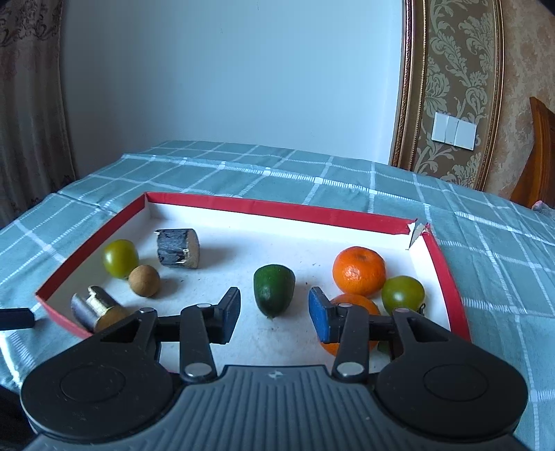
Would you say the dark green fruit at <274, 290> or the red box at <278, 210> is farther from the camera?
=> the red box
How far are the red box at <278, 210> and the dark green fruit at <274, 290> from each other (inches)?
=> about 4.1 in
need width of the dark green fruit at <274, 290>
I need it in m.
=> about 0.028 m
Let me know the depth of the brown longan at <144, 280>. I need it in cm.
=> about 17.6 cm
